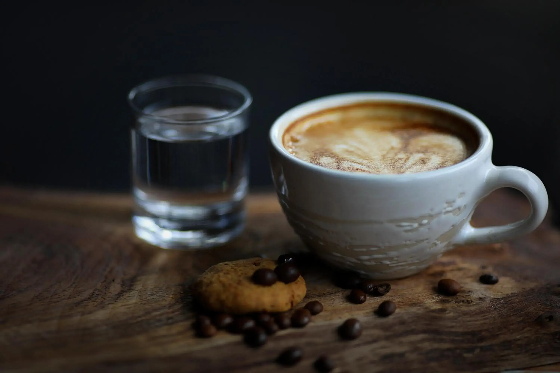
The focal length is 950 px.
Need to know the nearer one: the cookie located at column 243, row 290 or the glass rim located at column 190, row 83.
The cookie
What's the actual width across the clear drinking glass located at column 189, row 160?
Approximately 5.2 centimetres
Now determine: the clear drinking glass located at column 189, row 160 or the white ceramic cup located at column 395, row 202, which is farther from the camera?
The clear drinking glass
